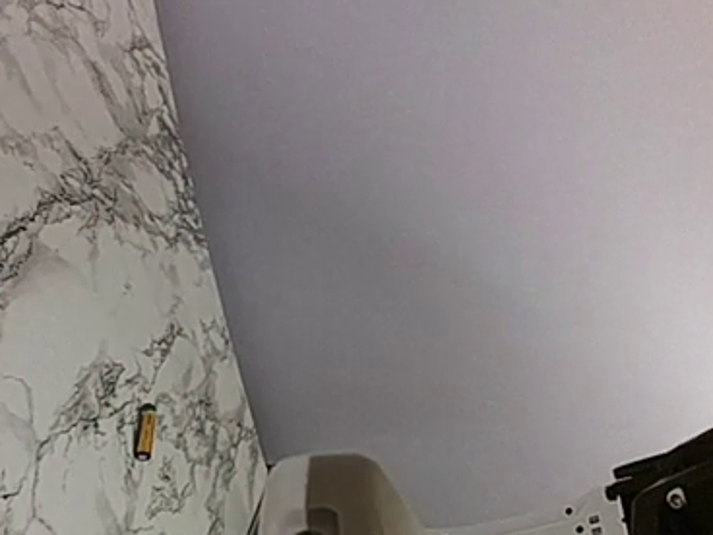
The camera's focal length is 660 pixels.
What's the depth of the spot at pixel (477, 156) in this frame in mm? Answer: 734
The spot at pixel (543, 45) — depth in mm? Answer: 721
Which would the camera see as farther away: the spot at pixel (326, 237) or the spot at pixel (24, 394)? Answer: spot at pixel (326, 237)
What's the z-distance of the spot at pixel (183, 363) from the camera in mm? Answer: 543
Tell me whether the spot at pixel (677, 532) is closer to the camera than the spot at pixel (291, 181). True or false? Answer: True.
